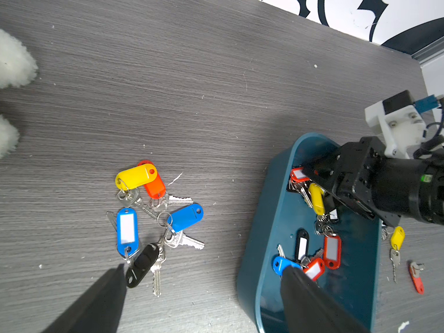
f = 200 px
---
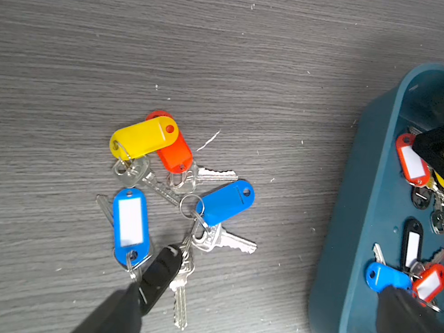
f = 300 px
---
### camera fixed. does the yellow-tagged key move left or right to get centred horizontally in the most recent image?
Right

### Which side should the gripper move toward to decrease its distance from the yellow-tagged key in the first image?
Left

